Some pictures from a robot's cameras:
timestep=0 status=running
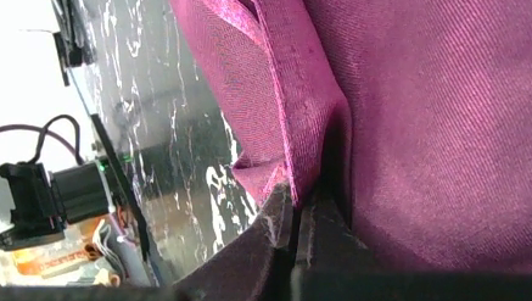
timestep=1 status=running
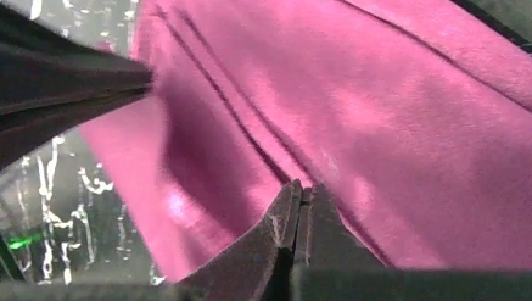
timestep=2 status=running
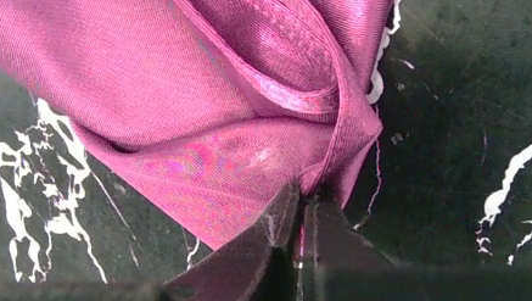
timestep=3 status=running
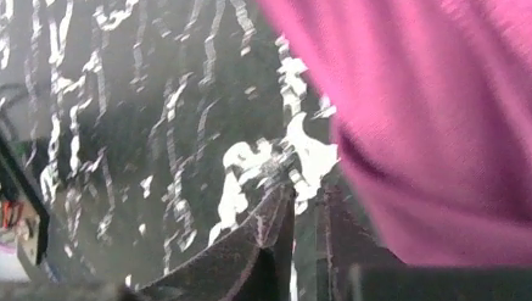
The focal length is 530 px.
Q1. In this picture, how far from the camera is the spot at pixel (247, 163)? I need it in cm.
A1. About 25.9cm

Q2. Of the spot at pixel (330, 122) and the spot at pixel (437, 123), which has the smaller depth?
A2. The spot at pixel (437, 123)

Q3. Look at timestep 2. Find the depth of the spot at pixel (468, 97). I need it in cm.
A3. About 12.0cm

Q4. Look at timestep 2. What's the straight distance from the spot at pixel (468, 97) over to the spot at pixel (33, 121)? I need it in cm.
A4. About 16.8cm

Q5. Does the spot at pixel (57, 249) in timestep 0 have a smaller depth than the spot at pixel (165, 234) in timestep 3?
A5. No

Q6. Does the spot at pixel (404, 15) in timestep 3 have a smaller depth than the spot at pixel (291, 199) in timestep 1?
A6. No

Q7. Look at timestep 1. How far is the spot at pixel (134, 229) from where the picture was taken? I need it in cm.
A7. About 30.6cm

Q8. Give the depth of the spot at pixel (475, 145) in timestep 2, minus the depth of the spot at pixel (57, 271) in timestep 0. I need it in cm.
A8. -81.2cm

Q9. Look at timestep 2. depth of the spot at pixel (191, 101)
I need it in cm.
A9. About 16.3cm

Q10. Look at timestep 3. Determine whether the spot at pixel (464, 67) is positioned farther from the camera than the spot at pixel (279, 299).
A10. Yes

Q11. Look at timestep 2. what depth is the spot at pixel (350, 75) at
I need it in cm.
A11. About 12.8cm

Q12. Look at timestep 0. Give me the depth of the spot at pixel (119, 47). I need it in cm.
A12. About 39.5cm

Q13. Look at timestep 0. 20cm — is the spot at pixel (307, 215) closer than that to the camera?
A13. Yes

